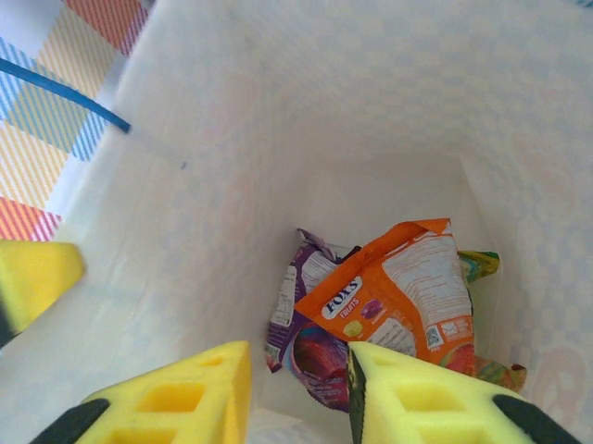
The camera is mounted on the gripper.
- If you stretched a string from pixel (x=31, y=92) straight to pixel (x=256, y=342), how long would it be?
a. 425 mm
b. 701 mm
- a
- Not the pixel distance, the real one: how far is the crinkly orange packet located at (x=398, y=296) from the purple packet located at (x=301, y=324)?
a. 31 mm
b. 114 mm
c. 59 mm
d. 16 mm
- b
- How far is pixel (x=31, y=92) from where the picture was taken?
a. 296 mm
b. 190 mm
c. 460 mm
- c
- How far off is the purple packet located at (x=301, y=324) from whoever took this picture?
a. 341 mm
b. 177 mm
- a
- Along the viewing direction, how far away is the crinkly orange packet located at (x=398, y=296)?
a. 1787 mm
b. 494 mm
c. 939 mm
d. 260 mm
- d
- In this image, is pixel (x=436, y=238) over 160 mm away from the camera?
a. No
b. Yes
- b
